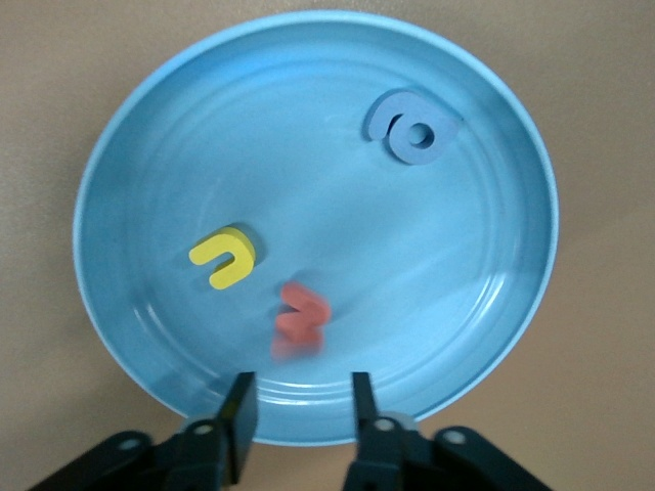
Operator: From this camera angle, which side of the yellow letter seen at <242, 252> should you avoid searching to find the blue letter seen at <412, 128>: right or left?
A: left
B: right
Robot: A
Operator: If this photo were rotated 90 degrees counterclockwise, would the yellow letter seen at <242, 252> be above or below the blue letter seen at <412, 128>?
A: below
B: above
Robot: A
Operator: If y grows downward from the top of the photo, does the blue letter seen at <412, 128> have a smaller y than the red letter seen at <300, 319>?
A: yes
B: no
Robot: A
